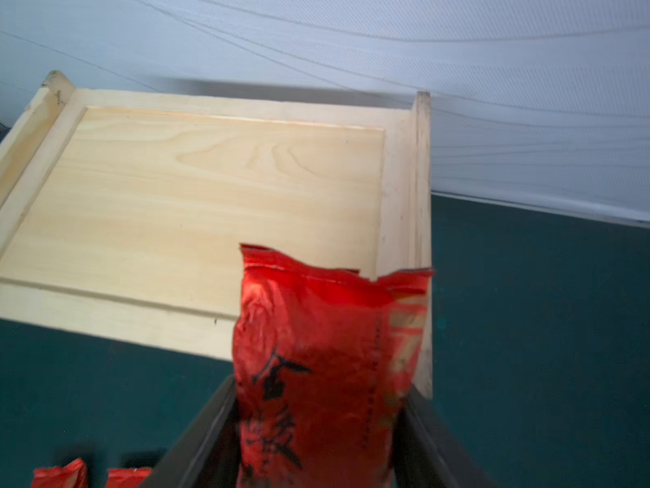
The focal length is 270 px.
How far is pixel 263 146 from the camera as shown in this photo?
0.686 ft

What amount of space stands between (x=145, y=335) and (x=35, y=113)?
19.5 cm

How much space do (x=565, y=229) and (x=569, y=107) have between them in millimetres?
187

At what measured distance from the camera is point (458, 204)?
43.1cm

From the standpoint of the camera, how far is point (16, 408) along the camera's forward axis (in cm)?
33.1

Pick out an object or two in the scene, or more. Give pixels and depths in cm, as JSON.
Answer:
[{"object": "red sachet", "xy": [316, 338], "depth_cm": 6.9}]

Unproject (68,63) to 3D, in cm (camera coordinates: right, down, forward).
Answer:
(-34.9, -22.8, 34.6)

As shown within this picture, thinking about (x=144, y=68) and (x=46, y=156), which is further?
(x=144, y=68)

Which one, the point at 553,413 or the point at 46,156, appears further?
the point at 553,413

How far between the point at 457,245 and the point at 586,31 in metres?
0.241

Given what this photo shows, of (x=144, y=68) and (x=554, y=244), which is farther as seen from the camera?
(x=554, y=244)

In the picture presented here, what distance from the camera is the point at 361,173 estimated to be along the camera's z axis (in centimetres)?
19.8

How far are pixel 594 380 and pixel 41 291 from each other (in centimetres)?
54.5

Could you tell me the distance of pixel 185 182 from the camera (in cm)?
19.8

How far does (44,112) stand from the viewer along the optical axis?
205mm

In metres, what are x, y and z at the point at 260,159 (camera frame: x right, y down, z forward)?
(-0.049, -0.061, 0.205)

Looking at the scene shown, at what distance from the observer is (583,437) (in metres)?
0.324

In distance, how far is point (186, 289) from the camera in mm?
169
